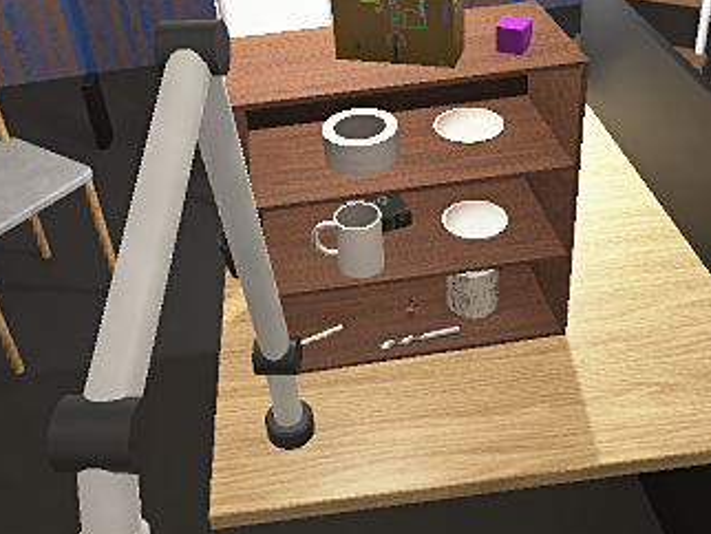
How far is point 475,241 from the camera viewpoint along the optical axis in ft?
4.06

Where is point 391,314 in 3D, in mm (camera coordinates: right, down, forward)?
(61, 77, 1357)

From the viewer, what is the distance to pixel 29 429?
2179 millimetres

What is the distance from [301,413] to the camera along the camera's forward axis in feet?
3.82

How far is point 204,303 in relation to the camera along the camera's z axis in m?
2.51

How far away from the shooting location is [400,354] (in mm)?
1285

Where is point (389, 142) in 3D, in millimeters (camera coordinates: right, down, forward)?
(48, -173, 1108)

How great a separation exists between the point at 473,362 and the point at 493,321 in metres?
0.09

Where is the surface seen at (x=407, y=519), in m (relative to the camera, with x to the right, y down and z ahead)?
(0.116, 0.562, 1.886)

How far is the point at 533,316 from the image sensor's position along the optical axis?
4.350 ft

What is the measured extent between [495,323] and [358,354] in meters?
0.23

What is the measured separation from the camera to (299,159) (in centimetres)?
116.5

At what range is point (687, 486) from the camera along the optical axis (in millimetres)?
1634

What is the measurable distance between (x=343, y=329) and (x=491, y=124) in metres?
0.41

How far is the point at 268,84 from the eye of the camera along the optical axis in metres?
1.02
